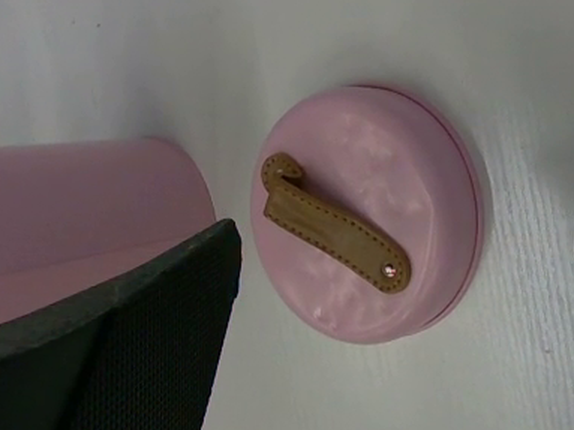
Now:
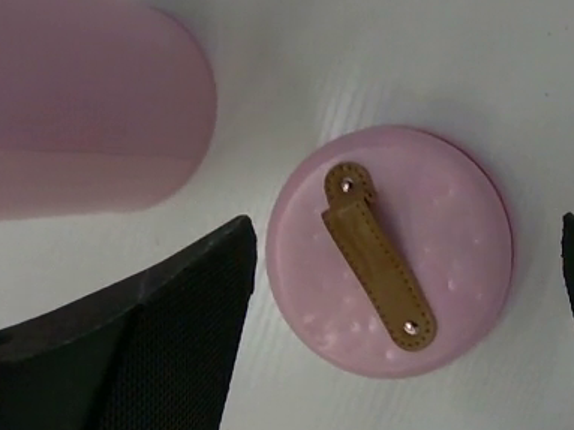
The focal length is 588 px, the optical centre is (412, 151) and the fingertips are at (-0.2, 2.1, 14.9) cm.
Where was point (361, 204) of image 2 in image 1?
[287, 187]
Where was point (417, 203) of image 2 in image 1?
[340, 157]
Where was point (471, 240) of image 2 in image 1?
[404, 162]
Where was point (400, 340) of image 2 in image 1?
[385, 286]
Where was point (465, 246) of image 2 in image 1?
[402, 170]
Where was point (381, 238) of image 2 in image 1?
[322, 207]
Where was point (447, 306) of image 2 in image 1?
[410, 234]
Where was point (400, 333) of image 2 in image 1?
[383, 280]
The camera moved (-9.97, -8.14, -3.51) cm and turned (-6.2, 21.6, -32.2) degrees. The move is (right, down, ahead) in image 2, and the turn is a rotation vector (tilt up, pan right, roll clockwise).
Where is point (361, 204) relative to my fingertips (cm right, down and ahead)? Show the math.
Same point in image 1: (287, 187)
Lens distortion: small
Without the rotation = (287, 187) rotated by (6.2, -21.6, 32.2) degrees = (52, -27)
Disparity in x = 52 - 361 = -309 px
Pixels from centre = 52 - 412 = -360 px
Depth = (focal length * move right - pixels from centre * move ahead) / disparity = (588 * (-9.97) - (-360) * (-3.51)) / (-309) = (-5862.36 - 1263.6) / (-309) = -7125.96 / (-309) = 23.1 cm
Right of the camera = (x - centre x) * depth / focal length = (361 - 412) * 23.1 / 588 = -2.0 cm
Down from the camera = (y - centre y) * depth / focal length = (204 - 151) * 23.1 / 588 = 2.1 cm
From the fingertips = (right, down, depth) - fingertips = (-2.0, 2.1, 23.1) - (-0.2, 2.1, 14.9) = (-1.8, 0.0, 8.2) cm
Would the fingertips close on that exact spot? no
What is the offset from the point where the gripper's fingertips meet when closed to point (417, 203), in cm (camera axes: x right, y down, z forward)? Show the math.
Same point in image 1: (340, 157)
Lens distortion: small
Without the rotation = (340, 157) rotated by (6.2, -21.6, 32.2) degrees = (131, -19)
Disparity in x = 131 - 417 = -286 px
Pixels from centre = 131 - 412 = -281 px
Depth = (focal length * move right - pixels from centre * move ahead) / disparity = (588 * (-9.97) - (-281) * (-3.51)) / (-286) = (-5862.36 - 986.31) / (-286) = -6848.67 / (-286) = 23.9 cm
Right of the camera = (x - centre x) * depth / focal length = (417 - 412) * 23.9 / 588 = 0.2 cm
Down from the camera = (y - centre y) * depth / focal length = (203 - 151) * 23.9 / 588 = 2.1 cm
From the fingertips = (right, down, depth) - fingertips = (0.2, 2.1, 23.9) - (-0.2, 2.1, 14.9) = (0.4, 0.0, 9.0) cm
Would the fingertips close on that exact spot? no
